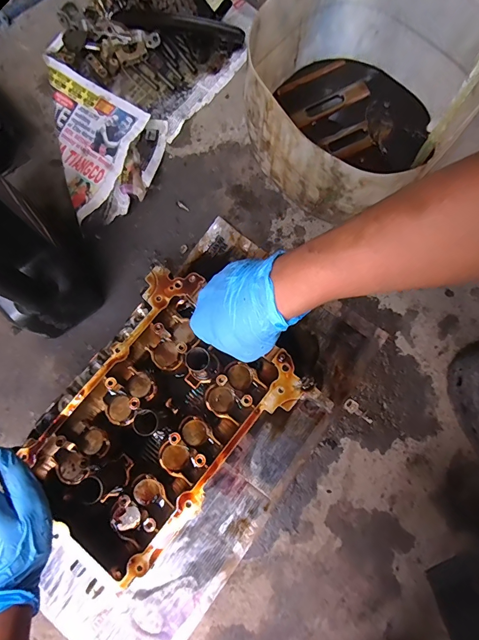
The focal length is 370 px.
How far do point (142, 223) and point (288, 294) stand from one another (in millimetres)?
401

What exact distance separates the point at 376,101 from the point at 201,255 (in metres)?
0.38

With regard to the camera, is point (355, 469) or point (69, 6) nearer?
point (355, 469)

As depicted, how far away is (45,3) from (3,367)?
67.0cm

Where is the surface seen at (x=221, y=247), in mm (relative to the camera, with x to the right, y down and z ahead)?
(-29, -113, 577)

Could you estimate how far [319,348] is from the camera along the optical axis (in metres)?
0.55

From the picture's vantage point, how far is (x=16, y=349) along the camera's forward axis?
546mm

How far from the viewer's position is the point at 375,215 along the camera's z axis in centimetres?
24.6

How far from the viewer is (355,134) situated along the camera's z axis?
0.61m

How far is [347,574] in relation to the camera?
18.58 inches

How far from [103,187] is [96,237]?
0.08 metres

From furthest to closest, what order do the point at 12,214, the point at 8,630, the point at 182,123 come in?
1. the point at 182,123
2. the point at 12,214
3. the point at 8,630

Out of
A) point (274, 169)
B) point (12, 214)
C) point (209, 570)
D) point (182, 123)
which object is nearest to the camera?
point (12, 214)

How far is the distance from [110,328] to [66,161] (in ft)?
0.94

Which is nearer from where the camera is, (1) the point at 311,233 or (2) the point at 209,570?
(2) the point at 209,570

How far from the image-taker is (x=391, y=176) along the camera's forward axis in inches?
16.95

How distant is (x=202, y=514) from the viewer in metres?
0.49

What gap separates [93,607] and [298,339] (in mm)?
449

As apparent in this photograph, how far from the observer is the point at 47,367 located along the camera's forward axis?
541 mm

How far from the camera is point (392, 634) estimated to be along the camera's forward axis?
0.45 m

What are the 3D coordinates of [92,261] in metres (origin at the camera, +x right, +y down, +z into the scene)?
(-0.228, -0.091, 0.568)

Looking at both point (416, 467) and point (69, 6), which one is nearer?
point (416, 467)

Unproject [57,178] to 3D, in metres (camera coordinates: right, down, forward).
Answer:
(-0.298, -0.229, 0.598)
